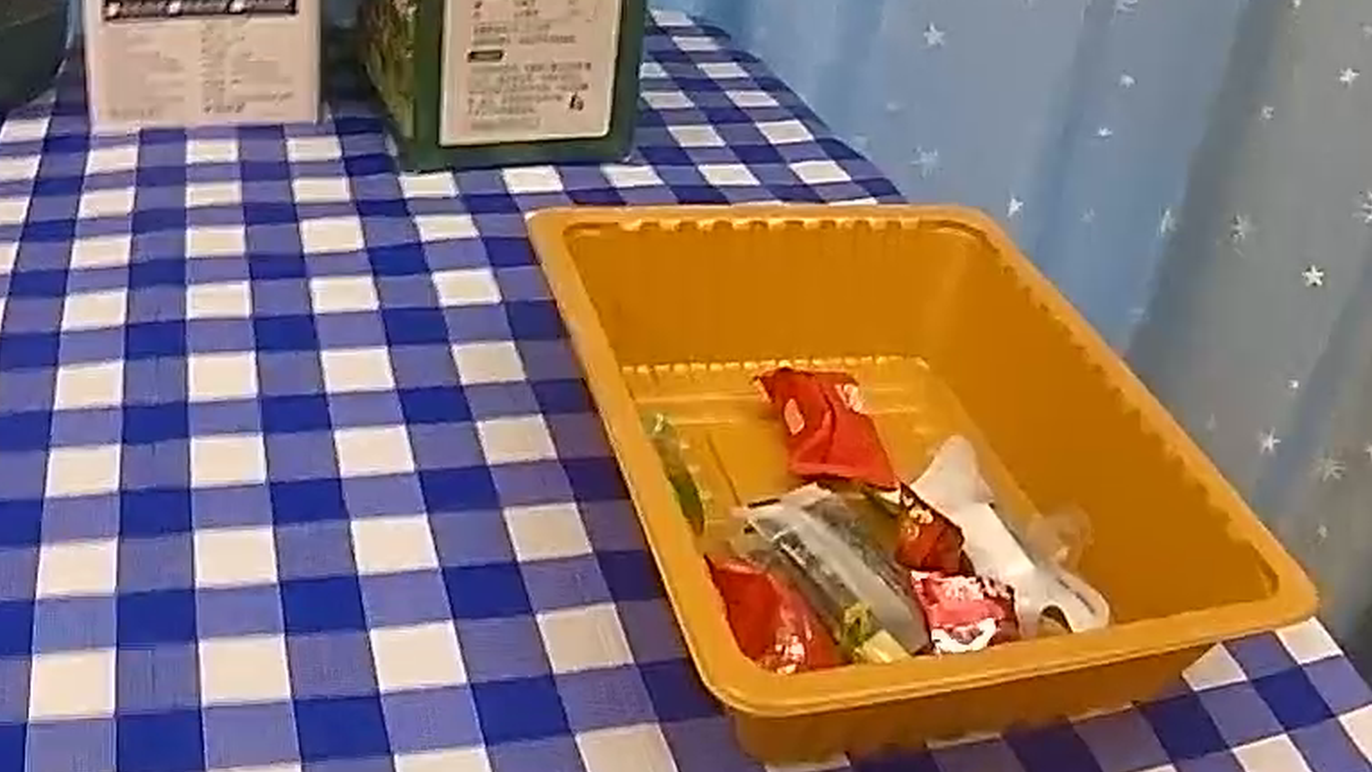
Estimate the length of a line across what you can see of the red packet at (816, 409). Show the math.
Physical size ≈ 5.0 cm
Edge pixels: (798, 368), (848, 483)
Size in the image = √((848 − 798)² + (483 − 368)²) = 125 px
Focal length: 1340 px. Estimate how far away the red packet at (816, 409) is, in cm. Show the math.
Distance from the camera = focal length × physical size ÷ size in the image = 1340 × 5.0 ÷ 125 = 53.6 cm
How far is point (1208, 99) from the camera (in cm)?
102.8
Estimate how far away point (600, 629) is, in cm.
44.1
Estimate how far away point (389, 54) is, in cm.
69.0
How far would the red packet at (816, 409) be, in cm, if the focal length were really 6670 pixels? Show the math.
Distance from the camera = focal length × physical size ÷ size in the image = 6670 × 5.0 ÷ 125 = 266.8 cm
